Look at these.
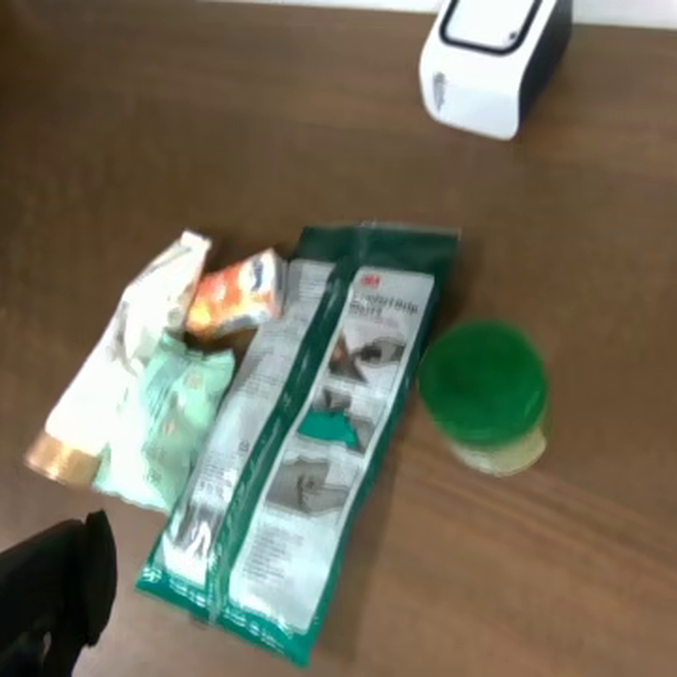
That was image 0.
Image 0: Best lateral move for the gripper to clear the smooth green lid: left.
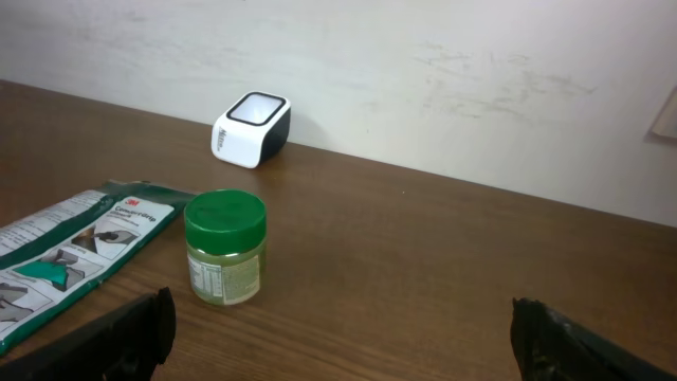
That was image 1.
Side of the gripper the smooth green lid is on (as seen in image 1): left
